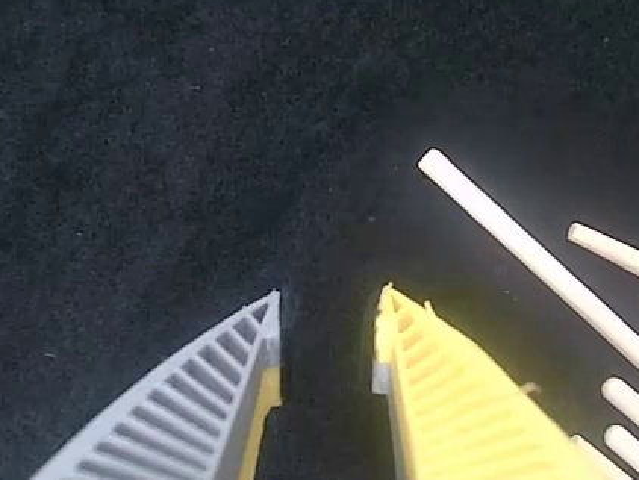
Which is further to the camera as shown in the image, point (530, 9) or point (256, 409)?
point (530, 9)

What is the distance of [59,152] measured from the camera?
0.16 metres

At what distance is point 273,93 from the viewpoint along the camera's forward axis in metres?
0.16

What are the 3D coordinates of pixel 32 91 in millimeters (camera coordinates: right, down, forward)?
(-66, -34, 162)

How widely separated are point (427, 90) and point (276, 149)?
39mm

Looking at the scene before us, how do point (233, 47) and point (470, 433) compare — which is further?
point (233, 47)

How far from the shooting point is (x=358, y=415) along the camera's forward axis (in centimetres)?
15.8

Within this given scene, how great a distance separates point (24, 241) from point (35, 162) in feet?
0.06

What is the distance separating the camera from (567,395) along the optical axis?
16.0 cm

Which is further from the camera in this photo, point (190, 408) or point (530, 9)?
point (530, 9)

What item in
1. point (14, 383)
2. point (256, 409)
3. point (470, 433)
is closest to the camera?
point (470, 433)

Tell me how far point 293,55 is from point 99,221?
0.06 meters

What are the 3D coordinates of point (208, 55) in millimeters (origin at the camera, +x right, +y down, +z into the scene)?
(-26, -44, 164)

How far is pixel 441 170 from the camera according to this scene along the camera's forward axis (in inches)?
6.43

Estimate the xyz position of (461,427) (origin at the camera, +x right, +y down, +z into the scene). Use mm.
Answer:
(21, 27, 100)

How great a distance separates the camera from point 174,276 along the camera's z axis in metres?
0.16

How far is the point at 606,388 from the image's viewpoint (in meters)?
0.16

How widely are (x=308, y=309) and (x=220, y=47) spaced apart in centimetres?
6.5

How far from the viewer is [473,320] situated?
161 millimetres

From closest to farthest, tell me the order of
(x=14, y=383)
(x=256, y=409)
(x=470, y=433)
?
(x=470, y=433)
(x=256, y=409)
(x=14, y=383)

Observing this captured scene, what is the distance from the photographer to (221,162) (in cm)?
16.2

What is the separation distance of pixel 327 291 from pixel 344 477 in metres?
0.04
